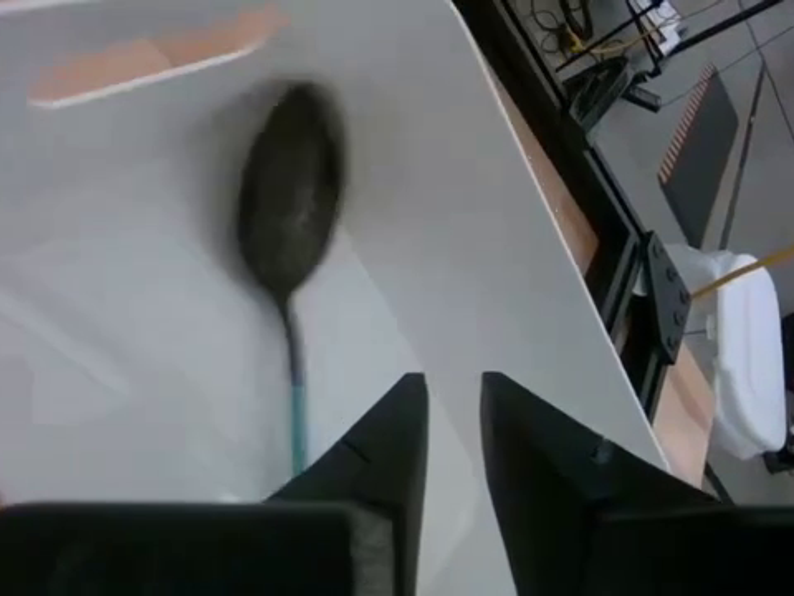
What is the two-direction offset between the gripper axis and the orange handle at (151, 58)? Report lengths in mm. Roughly 90 millimeters left and 68 millimeters up.
Is the black-headed spoon at (290, 184) at a distance of less than 40 millimeters from the tips of the gripper fingers? True or false? False.
Would moving the gripper 120 millimeters in its pointing direction leave it still before the orange handle at (151, 58)? True or false? False.
